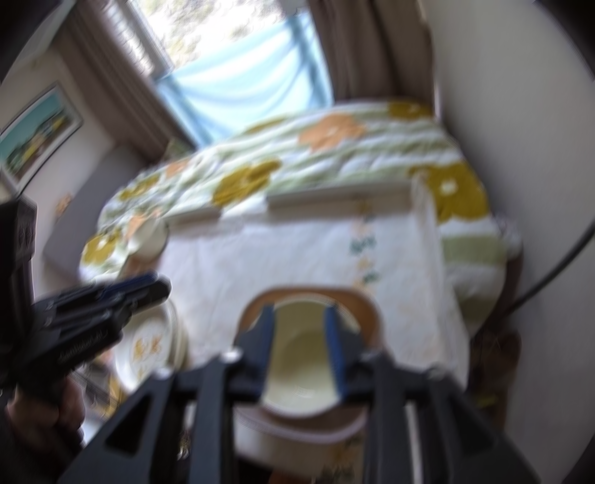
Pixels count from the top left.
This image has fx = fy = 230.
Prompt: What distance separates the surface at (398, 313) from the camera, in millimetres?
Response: ~229 mm.

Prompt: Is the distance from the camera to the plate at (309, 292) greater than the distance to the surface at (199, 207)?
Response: No.

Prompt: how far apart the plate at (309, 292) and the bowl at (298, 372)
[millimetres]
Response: ~80 mm.

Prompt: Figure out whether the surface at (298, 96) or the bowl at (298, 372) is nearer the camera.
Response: The bowl at (298, 372).

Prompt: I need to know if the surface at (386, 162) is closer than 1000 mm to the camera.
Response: Yes.

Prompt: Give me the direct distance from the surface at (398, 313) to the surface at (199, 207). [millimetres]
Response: ~412 mm.

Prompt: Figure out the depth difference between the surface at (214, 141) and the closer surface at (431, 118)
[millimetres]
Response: ~780 mm.

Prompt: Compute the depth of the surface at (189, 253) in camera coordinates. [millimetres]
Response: ~412 mm.

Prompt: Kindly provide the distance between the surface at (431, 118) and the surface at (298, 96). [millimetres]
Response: ~833 mm.

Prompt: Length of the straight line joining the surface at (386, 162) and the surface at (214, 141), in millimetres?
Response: ~1357 mm.

